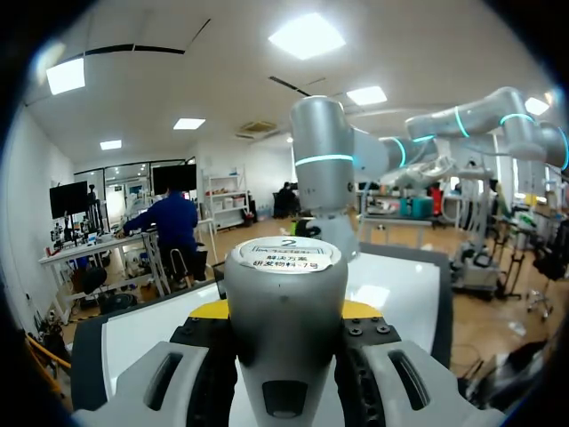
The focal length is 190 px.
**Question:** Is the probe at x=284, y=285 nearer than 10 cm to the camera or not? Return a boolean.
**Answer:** True

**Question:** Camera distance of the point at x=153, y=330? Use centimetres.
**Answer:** About 29.4 cm

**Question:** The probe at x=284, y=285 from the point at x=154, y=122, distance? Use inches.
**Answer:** About 164.0 in

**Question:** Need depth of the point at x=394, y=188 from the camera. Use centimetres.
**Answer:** About 161.6 cm

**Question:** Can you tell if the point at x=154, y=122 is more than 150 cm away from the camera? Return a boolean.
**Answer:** True

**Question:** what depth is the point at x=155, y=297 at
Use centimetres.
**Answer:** About 150.3 cm

